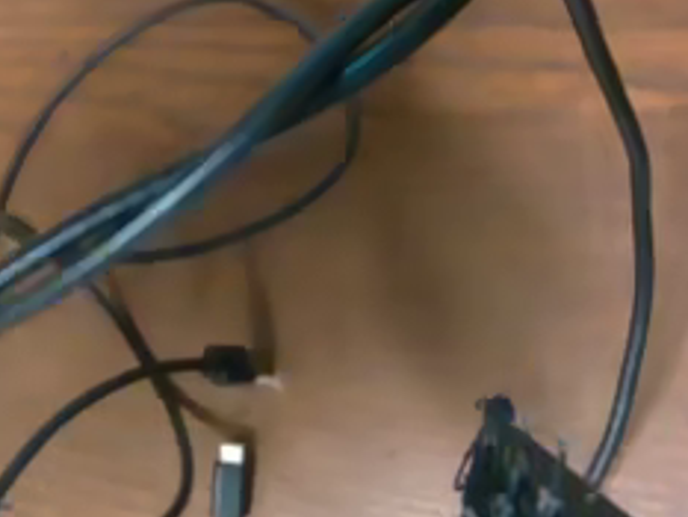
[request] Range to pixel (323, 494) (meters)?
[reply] 0.334 m
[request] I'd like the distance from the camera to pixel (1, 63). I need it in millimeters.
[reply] 433 mm
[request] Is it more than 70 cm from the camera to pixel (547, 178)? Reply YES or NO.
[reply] NO
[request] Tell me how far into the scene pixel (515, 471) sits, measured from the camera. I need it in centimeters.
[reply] 8.8 cm
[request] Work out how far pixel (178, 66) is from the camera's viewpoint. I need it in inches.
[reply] 15.2 in
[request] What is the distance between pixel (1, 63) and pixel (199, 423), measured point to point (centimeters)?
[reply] 20.2 cm
